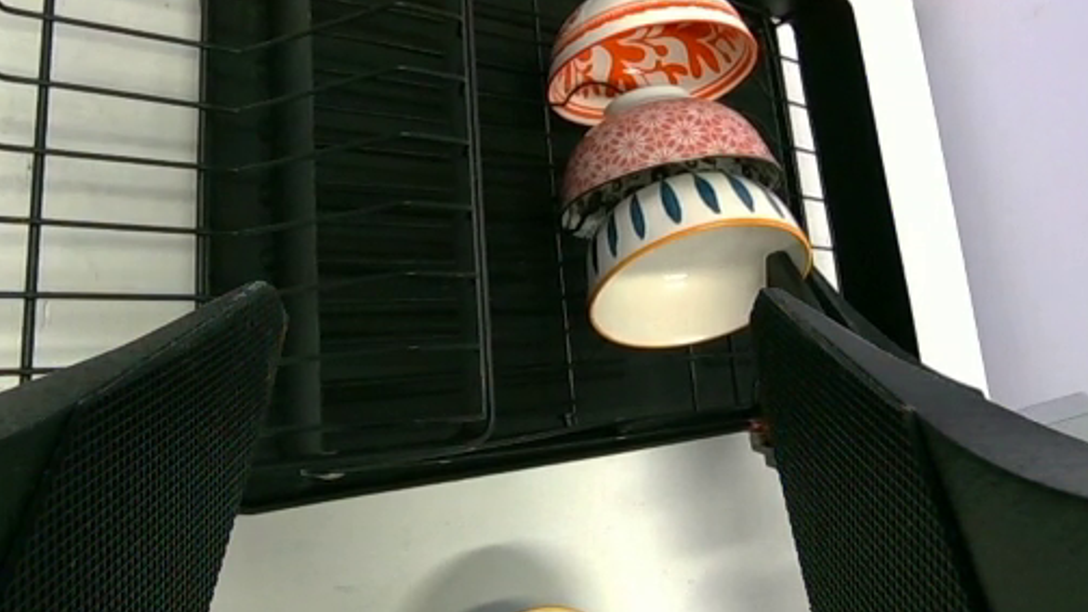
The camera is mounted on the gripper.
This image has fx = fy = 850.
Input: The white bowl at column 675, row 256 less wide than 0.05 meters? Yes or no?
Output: No
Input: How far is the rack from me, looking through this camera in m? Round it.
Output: 0.37
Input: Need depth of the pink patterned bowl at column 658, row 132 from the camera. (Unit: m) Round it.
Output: 0.40
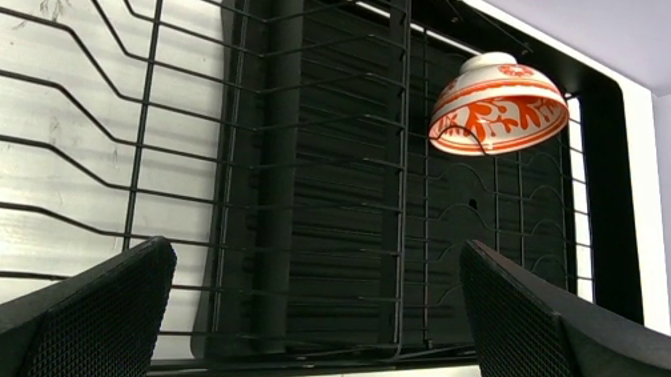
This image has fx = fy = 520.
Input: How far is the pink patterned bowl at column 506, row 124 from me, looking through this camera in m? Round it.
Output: 0.48
